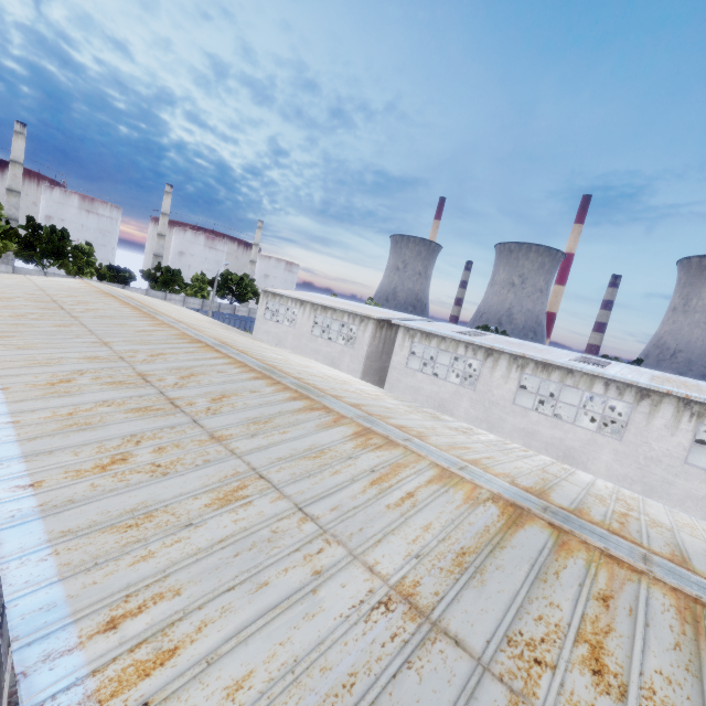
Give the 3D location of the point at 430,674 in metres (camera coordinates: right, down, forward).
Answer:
(0.72, 2.97, 3.26)

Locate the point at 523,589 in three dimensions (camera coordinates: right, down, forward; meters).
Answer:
(2.12, 2.94, 4.38)

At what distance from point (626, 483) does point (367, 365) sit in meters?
18.4

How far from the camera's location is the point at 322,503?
5.39 m

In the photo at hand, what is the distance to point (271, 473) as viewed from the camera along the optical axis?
5.94 m

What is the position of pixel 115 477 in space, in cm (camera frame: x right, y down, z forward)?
(-353, 184, 525)

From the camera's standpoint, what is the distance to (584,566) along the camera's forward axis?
195 inches

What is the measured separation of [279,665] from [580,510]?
6.20m

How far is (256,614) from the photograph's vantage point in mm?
3549

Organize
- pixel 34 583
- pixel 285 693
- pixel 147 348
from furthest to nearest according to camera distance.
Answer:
pixel 147 348
pixel 34 583
pixel 285 693

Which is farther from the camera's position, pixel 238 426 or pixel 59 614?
pixel 238 426

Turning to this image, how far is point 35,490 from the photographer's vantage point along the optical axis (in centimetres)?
473

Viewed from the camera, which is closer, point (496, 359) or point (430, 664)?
point (430, 664)

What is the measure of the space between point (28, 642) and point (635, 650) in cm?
593

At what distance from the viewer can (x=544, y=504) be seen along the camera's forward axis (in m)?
6.41

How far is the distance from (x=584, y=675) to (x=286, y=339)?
34.2 meters

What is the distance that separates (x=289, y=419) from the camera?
8.10 metres

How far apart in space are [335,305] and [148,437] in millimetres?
26908

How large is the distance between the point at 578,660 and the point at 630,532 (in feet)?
12.7

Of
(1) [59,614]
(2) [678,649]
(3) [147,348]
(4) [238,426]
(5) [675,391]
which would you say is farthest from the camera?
(5) [675,391]

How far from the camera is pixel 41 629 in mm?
3123

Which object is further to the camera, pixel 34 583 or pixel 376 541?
pixel 376 541

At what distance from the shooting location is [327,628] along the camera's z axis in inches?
139
